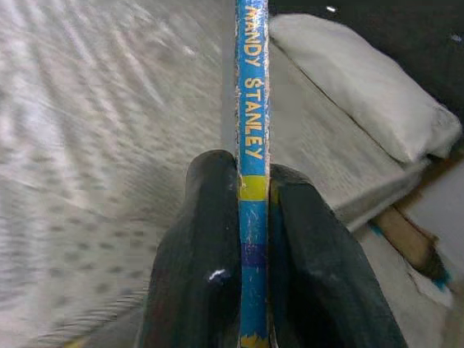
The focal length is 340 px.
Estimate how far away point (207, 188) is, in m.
0.073
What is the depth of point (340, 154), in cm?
69.4
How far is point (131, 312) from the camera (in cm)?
24.0
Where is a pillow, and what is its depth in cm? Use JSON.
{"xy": [362, 80], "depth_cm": 95.2}
